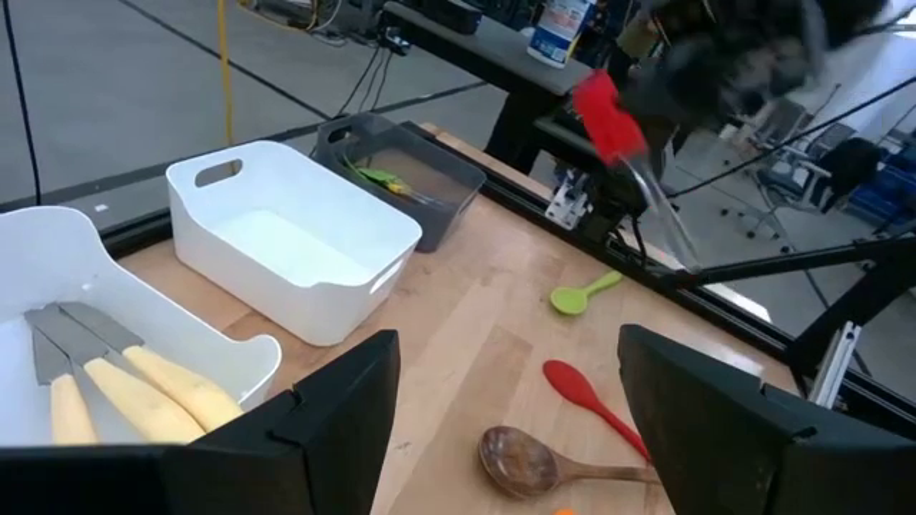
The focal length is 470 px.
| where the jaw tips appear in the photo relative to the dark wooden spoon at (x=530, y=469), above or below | above |
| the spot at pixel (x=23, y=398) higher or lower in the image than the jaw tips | lower |
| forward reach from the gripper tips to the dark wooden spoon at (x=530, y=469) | 17.9 centimeters |
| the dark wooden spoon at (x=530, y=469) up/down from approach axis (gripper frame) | down by 21.3 centimeters |
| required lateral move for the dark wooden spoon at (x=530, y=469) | right |
